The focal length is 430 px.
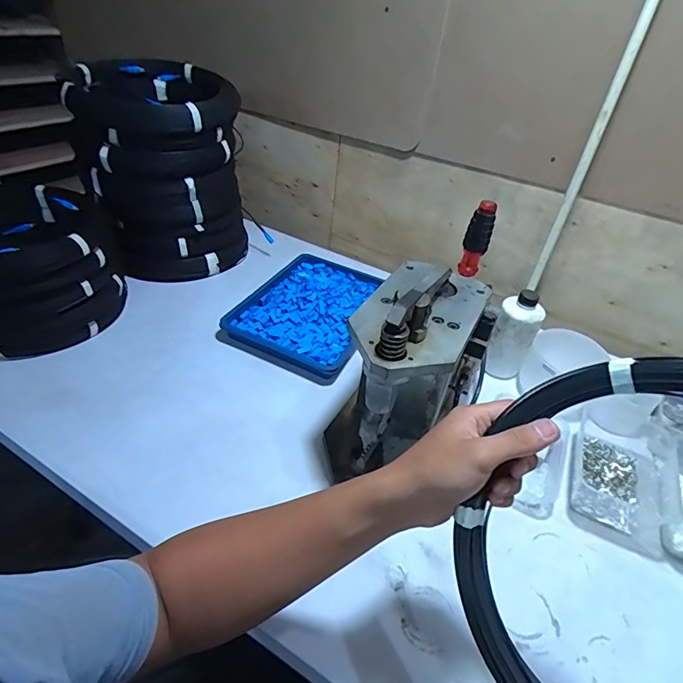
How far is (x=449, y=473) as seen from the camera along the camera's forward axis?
1.017 feet

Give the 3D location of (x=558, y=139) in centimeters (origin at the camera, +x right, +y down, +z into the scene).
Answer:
(42.3, -39.3, 84.2)

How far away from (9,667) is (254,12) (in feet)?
2.91

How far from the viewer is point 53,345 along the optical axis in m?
0.69

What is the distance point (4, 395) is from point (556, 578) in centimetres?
78.3

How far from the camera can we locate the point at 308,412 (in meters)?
0.68

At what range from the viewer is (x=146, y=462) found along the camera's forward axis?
584mm

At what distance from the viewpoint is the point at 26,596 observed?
0.27m

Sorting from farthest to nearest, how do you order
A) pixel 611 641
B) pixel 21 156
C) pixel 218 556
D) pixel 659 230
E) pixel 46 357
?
pixel 21 156 → pixel 659 230 → pixel 46 357 → pixel 611 641 → pixel 218 556

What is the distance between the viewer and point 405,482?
1.066 feet

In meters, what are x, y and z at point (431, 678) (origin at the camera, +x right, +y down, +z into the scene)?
(0.089, 0.333, 0.427)

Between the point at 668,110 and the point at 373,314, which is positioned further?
the point at 668,110

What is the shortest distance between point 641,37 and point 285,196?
0.81m

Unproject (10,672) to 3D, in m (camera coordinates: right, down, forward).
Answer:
(-0.172, 0.172, 0.226)

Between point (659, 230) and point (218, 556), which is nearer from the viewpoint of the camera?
point (218, 556)

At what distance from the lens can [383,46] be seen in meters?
0.88

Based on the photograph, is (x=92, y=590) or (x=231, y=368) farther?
(x=231, y=368)

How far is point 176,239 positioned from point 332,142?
0.44 metres

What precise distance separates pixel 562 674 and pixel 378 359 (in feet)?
1.23

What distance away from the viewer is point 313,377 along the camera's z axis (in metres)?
0.73

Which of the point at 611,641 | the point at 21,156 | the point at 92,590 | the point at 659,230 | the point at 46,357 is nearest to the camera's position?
the point at 92,590

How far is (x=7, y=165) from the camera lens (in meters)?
1.24

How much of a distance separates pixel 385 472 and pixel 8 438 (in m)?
0.53
